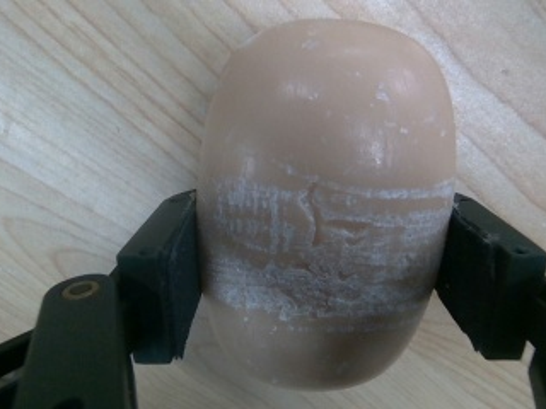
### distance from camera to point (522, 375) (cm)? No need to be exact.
12 cm

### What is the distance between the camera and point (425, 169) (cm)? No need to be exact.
7 cm

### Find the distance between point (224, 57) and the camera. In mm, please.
91 mm

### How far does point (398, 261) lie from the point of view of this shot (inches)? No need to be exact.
3 in

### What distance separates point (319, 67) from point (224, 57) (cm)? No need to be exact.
3 cm

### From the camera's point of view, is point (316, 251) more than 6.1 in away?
No

